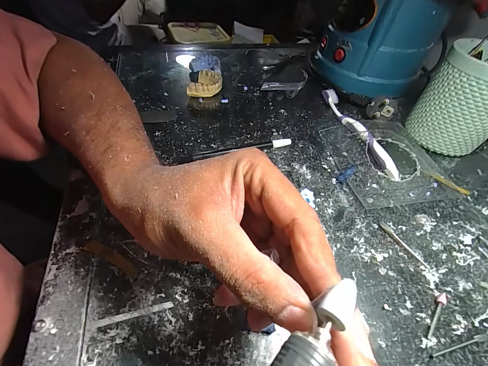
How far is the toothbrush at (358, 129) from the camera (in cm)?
32.0
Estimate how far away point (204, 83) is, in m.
0.351
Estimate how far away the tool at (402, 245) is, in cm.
22.1
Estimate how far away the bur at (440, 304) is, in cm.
18.2
